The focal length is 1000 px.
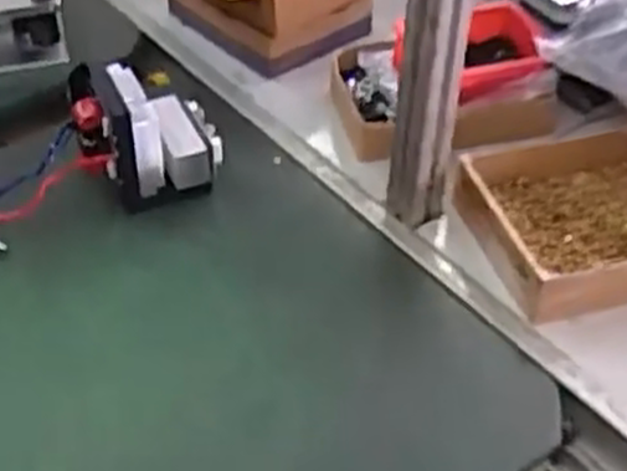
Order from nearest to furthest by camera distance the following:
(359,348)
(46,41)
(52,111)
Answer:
(359,348) → (52,111) → (46,41)

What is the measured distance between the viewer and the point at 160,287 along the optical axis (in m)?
0.941

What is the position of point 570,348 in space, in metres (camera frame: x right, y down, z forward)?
(0.219, 0.097, 0.883)

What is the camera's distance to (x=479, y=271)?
0.975 m

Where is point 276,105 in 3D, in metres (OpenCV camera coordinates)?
(-0.042, -0.146, 1.125)

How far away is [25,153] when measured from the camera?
3.701ft

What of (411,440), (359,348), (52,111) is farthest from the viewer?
(52,111)

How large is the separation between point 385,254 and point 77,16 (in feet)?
2.117

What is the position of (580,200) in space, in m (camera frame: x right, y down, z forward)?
(0.255, -0.034, 0.987)

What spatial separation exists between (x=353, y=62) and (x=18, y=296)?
43.9cm

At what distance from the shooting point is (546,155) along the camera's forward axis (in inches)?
39.62

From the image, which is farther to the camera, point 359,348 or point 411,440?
point 359,348

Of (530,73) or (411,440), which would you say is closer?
(411,440)

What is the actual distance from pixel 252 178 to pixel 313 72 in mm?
159

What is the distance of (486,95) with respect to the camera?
1007 millimetres

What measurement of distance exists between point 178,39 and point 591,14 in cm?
51.2

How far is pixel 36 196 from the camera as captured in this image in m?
0.968

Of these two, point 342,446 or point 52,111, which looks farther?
point 52,111

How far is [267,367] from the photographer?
87.4 cm

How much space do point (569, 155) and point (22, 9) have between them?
2.148ft

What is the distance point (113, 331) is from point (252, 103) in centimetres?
33.8

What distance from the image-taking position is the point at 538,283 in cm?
84.8

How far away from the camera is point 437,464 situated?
0.755m
